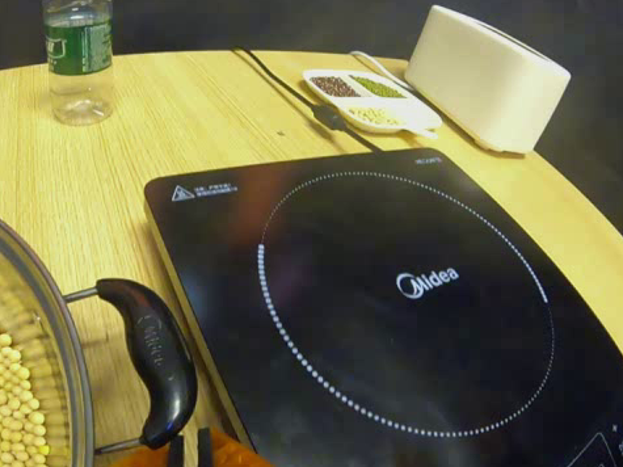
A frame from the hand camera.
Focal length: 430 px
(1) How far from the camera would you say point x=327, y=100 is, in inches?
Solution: 18.3
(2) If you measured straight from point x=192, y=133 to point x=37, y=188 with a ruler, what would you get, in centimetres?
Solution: 15.9
